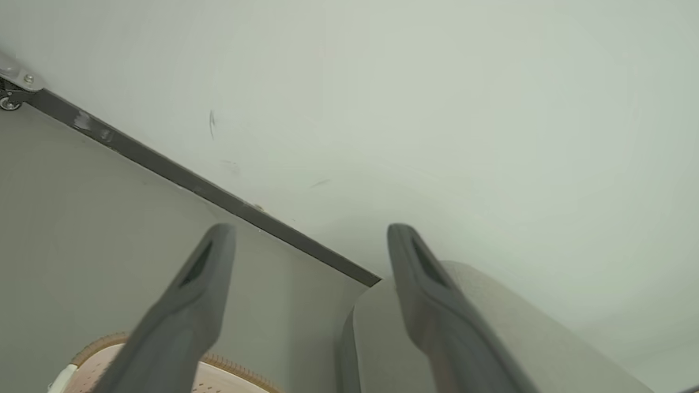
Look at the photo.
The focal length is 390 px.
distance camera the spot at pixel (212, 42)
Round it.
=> Maybe 68 cm.
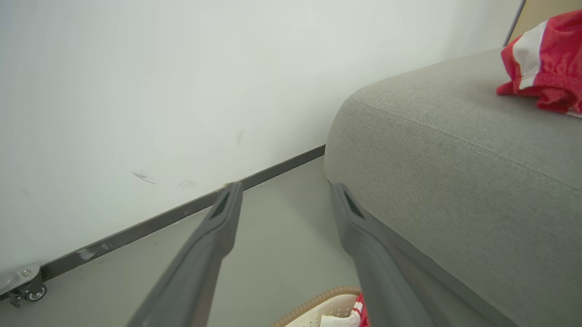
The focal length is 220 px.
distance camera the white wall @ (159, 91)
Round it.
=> Maybe 49 cm.
